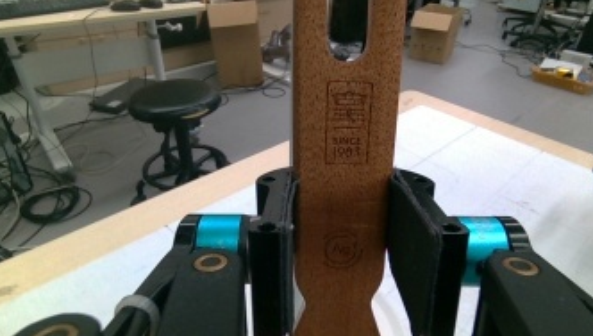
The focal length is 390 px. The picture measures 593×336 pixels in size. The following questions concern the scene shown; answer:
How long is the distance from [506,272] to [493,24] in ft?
16.56

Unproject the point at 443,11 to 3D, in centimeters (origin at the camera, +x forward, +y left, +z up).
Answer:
(301.1, -114.1, 120.9)

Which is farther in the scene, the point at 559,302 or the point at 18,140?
the point at 18,140

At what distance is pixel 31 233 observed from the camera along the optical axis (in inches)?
53.82

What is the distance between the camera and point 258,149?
1.87 metres

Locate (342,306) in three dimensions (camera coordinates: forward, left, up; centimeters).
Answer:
(9.8, -1.2, -3.6)

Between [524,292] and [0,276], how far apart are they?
0.54 meters

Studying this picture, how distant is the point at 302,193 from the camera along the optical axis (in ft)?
0.32

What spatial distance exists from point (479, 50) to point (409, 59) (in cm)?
77.0

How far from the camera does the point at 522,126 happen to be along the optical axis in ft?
7.20

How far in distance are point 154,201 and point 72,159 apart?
4.789 ft

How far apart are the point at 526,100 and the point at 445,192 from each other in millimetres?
2367

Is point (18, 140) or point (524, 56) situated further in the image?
point (524, 56)

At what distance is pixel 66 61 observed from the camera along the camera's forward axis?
1.77 metres

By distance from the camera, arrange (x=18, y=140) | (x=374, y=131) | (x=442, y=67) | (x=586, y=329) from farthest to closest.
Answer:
(x=442, y=67) → (x=18, y=140) → (x=374, y=131) → (x=586, y=329)

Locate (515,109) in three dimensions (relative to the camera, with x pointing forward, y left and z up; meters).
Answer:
(2.381, -1.357, 0.360)

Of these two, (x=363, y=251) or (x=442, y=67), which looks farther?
(x=442, y=67)

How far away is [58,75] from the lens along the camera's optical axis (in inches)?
69.94

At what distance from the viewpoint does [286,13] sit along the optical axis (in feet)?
10.01

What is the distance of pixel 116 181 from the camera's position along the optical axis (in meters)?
1.64

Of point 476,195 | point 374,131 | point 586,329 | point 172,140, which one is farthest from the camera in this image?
point 172,140

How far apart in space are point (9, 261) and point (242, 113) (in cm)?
179.1

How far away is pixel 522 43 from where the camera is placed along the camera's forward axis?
361.0cm
